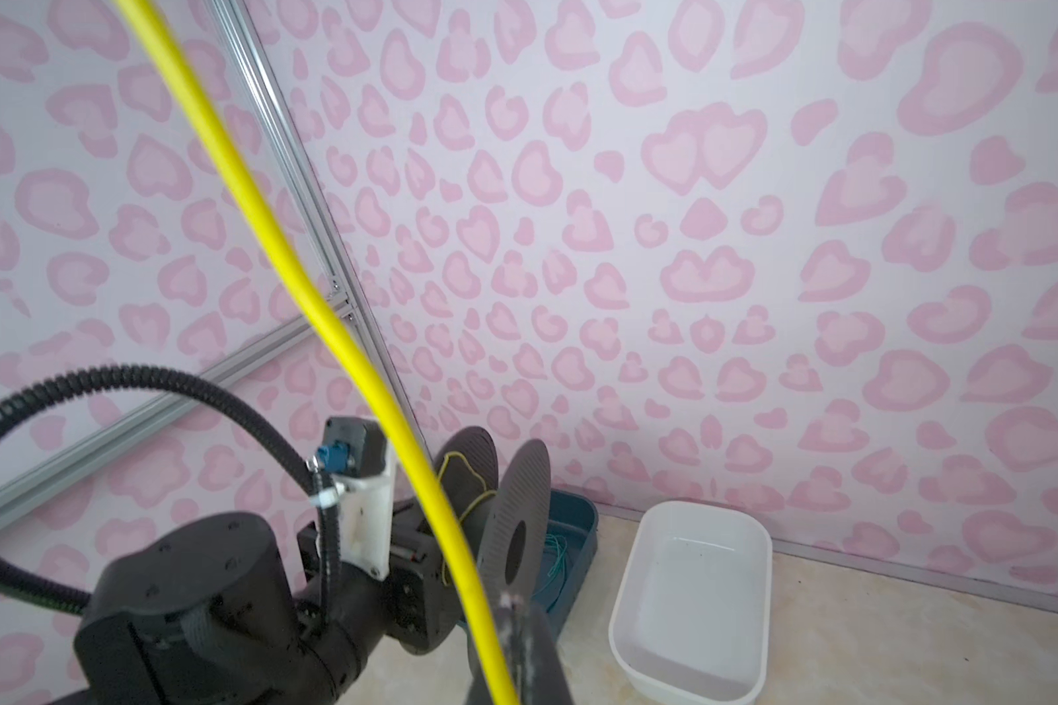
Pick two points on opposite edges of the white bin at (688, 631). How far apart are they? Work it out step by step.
True span ≈ 18.2 cm
Opposite edges: (617, 595), (768, 625)
Span in the image = √((768 − 617)² + (625 − 595)²) = 154 px
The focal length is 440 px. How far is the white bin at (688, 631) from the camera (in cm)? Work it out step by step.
Depth = focal length × true span ÷ span in the image = 440 × 18.2 ÷ 154 = 52.0 cm
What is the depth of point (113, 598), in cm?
17.5
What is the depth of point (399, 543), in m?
0.292
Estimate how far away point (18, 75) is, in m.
0.480
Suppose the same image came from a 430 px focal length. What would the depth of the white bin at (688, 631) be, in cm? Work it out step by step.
Depth = focal length × true span ÷ span in the image = 430 × 18.2 ÷ 154 = 50.8 cm
